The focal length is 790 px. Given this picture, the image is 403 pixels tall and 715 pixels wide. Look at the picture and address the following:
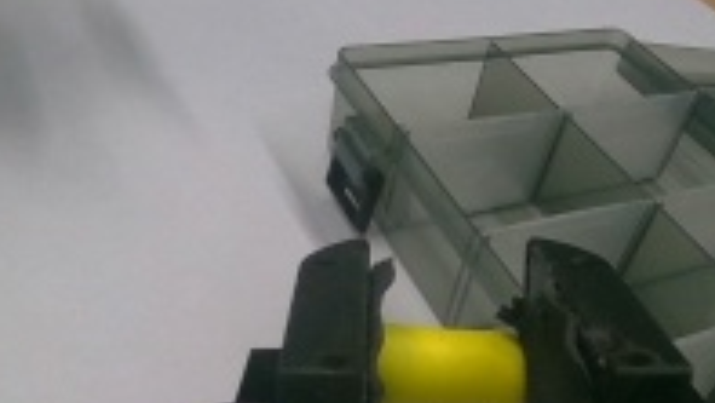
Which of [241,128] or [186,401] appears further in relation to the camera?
[241,128]

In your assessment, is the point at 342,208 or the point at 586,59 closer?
the point at 342,208

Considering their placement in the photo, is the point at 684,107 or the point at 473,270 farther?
the point at 684,107

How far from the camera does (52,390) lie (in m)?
0.202

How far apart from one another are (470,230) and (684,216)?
82mm

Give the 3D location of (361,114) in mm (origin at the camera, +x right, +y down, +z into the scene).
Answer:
(1, -28, 257)

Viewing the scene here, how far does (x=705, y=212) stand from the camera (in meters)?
0.251

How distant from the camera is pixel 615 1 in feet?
1.489

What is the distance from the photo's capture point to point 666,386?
69mm

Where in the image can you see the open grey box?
(702, 237)

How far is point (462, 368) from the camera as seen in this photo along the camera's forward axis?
0.089 m

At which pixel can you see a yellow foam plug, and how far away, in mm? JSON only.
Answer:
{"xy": [448, 372], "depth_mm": 88}

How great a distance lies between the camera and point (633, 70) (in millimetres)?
319

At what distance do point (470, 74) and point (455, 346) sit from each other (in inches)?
8.90

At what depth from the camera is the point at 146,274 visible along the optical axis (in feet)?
0.783

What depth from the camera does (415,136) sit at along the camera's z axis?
0.802 ft

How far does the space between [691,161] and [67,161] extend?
0.229 m

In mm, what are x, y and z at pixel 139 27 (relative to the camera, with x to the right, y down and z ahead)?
(-94, -75, 351)

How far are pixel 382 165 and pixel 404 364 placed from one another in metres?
0.161
